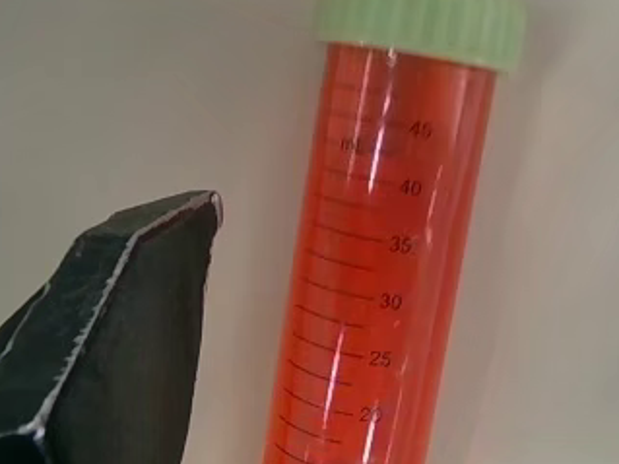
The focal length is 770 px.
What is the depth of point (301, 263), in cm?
13.4
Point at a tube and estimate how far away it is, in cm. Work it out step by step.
Location: (377, 290)
Edge pixels: (295, 249), (460, 270)
Span in the image = √((460 − 295)² + (270 − 249)²) = 166 px
Real span ≈ 2.9 cm
Distance from the camera = focal length × real span ÷ span in the image = 770 × 2.9 ÷ 166 = 13.5 cm
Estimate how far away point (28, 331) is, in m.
0.063
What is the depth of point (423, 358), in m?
0.135
